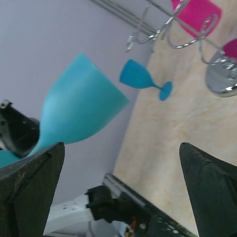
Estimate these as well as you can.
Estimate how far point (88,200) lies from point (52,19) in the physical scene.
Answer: 0.724 m
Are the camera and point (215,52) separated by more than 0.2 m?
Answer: yep
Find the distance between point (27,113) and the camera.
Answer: 0.776 m
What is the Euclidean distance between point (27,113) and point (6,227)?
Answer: 0.767 m
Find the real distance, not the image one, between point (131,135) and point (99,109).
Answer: 0.596 m
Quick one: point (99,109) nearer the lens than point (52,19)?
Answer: yep
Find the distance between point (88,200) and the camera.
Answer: 0.541 m
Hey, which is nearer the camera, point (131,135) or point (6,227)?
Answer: point (6,227)
